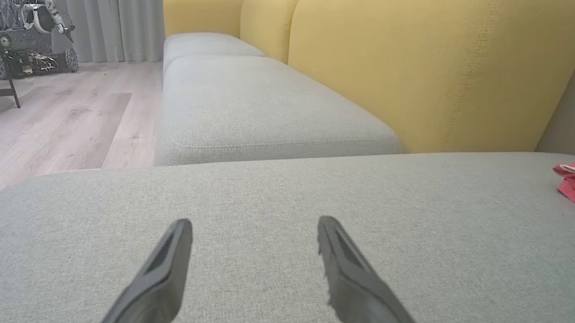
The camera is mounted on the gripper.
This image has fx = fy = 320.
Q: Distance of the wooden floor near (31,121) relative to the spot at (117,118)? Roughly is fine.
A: 445 mm
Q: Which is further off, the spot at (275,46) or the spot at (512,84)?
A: the spot at (275,46)
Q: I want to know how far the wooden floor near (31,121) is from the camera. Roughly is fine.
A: 1592 mm
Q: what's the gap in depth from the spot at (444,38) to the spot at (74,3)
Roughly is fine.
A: 2273 mm
